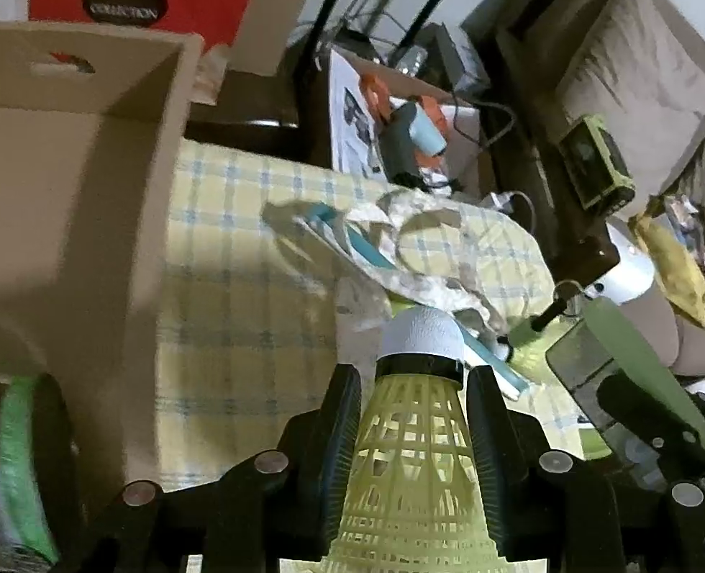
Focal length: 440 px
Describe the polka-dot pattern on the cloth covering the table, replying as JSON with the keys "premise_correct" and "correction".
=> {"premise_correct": false, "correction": "The cloth has a checked pattern of bluish lines on pale yellow, not polka dots."}
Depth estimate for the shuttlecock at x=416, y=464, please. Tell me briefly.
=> 0.101 m, roughly.
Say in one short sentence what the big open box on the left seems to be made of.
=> It seems to be made of brown cardboard.
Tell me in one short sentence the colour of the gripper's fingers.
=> The gripper's fingers are black.
